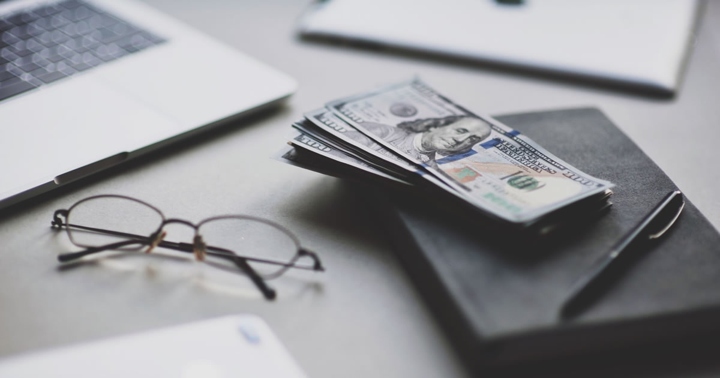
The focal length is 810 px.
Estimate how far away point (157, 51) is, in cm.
59.2
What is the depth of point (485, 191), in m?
0.423
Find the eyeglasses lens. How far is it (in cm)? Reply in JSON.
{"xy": [251, 241], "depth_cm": 44.7}
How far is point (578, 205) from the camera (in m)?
0.424
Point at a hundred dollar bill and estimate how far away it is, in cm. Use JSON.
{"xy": [468, 150], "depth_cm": 45.8}
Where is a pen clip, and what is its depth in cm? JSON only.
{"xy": [671, 219], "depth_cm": 42.8}
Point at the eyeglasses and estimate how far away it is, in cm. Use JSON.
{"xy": [148, 231], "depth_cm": 45.2}
